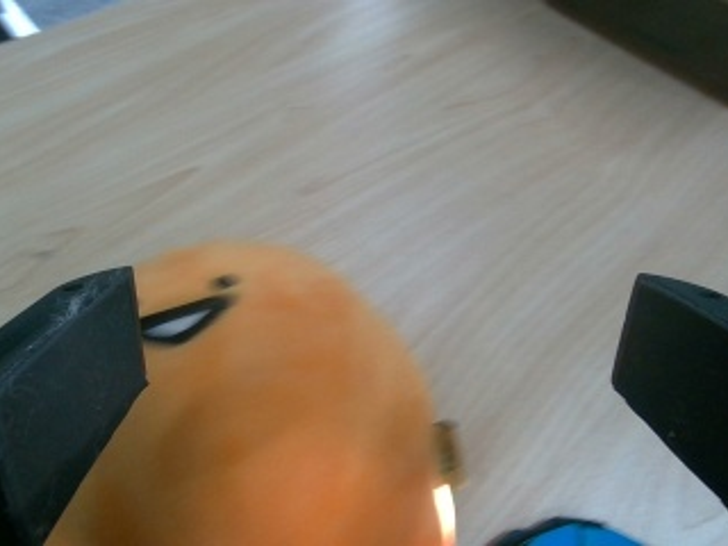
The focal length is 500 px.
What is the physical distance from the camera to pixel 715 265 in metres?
0.266

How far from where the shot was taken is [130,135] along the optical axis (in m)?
0.293

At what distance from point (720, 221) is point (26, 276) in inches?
14.47

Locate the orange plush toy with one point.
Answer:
(283, 419)

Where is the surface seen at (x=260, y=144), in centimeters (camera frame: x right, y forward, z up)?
(-6.3, 29.5, 7.7)

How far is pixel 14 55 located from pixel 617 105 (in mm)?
416

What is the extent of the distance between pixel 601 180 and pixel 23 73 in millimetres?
380

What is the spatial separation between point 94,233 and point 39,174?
6.1 centimetres

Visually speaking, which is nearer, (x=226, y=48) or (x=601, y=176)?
(x=601, y=176)

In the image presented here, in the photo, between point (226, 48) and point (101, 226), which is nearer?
point (101, 226)

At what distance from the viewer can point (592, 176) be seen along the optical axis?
296 millimetres

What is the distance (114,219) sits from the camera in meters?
0.257

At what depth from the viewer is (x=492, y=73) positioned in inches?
13.65

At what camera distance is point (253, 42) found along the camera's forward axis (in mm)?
354

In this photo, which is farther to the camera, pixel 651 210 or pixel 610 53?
pixel 610 53

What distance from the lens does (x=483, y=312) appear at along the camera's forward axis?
0.786 feet

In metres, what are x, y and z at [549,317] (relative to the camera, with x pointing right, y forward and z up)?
(0.088, 0.241, -0.021)

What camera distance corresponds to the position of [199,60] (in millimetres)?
338
